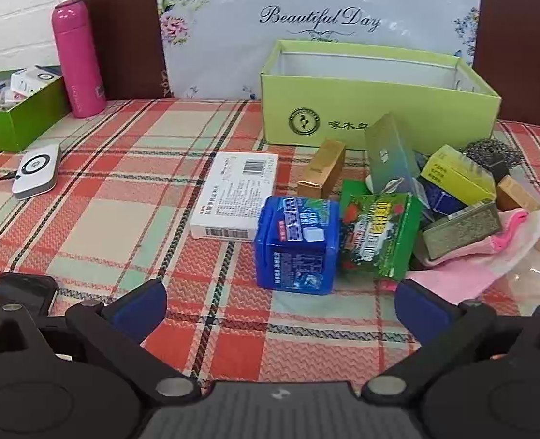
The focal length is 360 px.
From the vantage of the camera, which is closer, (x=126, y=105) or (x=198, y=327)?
(x=198, y=327)

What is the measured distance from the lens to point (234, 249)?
30.6 centimetres

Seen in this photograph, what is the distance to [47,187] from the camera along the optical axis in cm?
35.8

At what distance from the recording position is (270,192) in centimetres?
33.1

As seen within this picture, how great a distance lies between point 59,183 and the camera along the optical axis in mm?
376

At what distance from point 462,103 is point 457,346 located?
1.176ft

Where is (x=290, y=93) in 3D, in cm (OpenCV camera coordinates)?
(2.2, -13.6, 37.2)

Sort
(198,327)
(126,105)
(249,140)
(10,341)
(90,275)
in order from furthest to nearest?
(126,105)
(249,140)
(90,275)
(198,327)
(10,341)

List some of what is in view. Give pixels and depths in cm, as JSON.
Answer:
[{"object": "yellow box", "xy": [459, 174], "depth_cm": 26.4}, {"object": "pink bottle", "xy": [76, 61], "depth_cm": 46.8}, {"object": "empty light-green box", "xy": [376, 109], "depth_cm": 37.0}, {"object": "white carton", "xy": [236, 194], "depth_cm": 32.9}, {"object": "blue container", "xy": [297, 245], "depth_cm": 23.9}, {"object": "green packet", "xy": [376, 235], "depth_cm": 24.6}]

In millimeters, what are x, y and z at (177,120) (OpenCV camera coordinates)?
(-131, -139, 484)

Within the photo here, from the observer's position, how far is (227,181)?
343 mm

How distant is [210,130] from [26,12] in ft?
1.579

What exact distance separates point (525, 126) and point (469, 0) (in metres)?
0.224

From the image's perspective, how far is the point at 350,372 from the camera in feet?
0.707

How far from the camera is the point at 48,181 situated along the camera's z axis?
14.00 inches

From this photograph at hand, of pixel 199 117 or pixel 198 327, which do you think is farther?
pixel 199 117

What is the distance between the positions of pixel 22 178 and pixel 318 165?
34.7 centimetres

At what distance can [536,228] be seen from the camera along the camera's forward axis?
21.1cm
